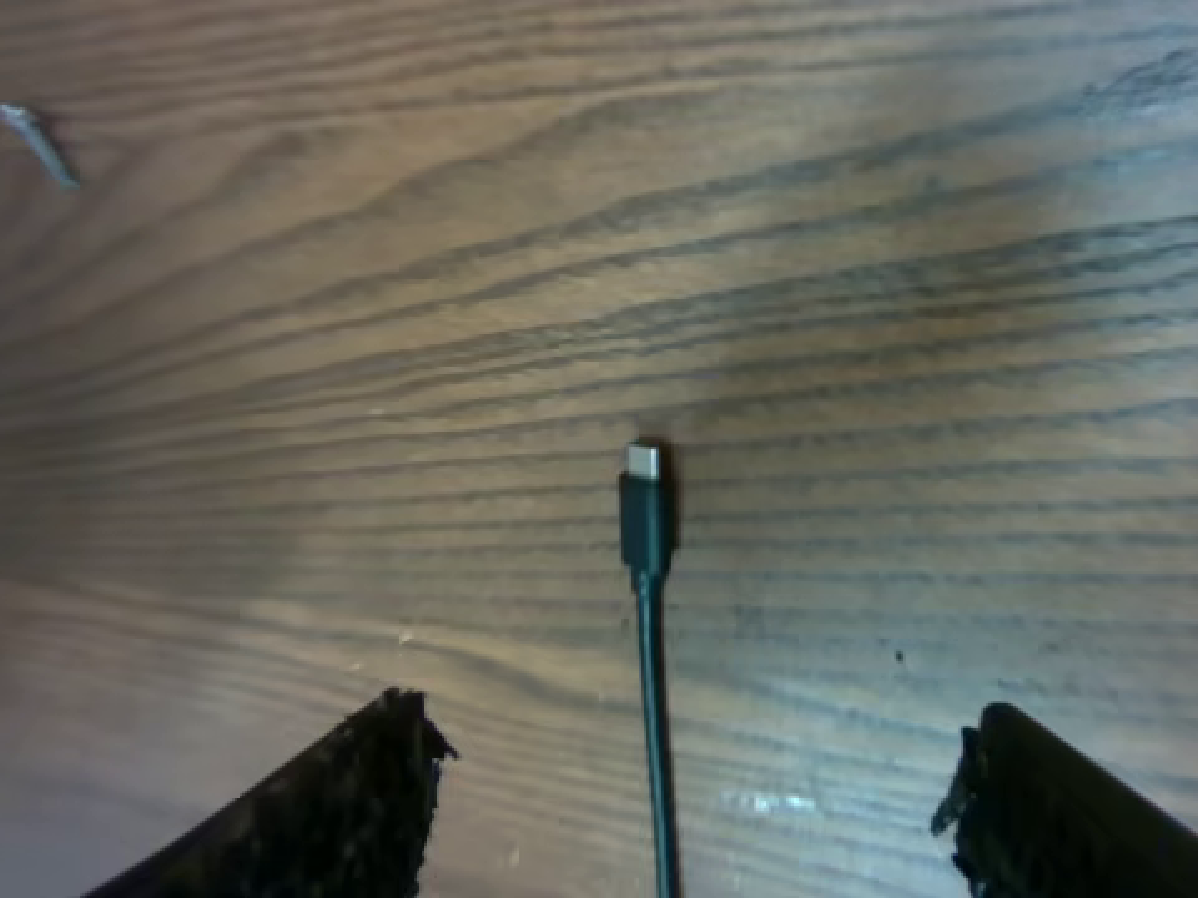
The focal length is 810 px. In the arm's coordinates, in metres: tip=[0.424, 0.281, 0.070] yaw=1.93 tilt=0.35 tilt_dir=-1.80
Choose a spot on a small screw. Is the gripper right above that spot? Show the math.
Small screw: at (16, 115)
Going straight down, the gripper lands at: (819, 535)
Offset right in the picture ≈ -0.208 m
Offset up in the picture ≈ 0.089 m
Picture right, in the arm's axes = (cos(yaw), sin(yaw)) = (cos(1.93), sin(1.93)) = (-0.352, 0.936)
Picture up, in the arm's axes = (-sin(yaw), cos(yaw)) = (-0.936, -0.352)
Move = offset right × picture right + offset up × picture up = -0.208 × (-0.352, 0.936) + 0.089 × (-0.936, -0.352) = (-0.010, -0.226) m
Target = tip + move = (0.424, 0.281) + (-0.010, -0.226) = (0.414, 0.055) m
Length of the move = √((-0.010)² + (-0.226)²) = 0.226 m
Lined up (within 0.02 m)? 0.226 ≥ 0.02, so no
